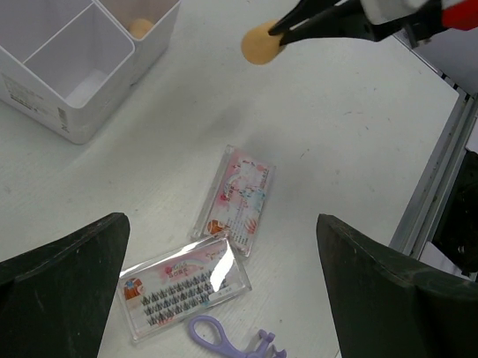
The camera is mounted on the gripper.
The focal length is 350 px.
Q1. Is the packets less than 3.6 inches from where the fingers end? True or false?
A1. False

